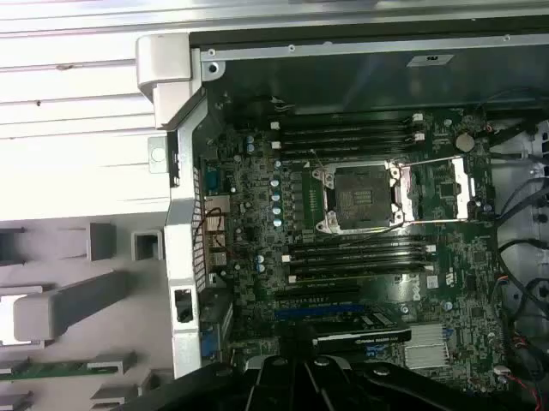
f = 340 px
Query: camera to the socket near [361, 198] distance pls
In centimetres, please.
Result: Approx. 35.9 centimetres.
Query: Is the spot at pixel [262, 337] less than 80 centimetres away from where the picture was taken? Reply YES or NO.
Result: YES.
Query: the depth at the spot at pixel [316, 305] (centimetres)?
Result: Approx. 35.5 centimetres.
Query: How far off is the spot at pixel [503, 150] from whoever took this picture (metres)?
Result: Approx. 0.384 metres.
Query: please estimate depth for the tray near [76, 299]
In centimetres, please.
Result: Approx. 26.0 centimetres.
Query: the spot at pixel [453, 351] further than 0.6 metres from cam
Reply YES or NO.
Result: NO.
